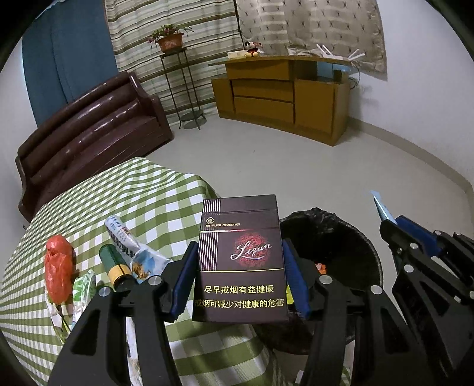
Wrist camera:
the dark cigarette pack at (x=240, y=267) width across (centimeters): 4.9
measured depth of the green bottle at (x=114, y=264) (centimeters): 12.9
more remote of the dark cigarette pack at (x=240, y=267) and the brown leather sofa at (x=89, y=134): brown leather sofa
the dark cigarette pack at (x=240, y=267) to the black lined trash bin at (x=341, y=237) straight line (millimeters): 217
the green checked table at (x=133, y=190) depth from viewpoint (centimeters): 25.8
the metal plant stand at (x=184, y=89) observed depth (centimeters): 168.5
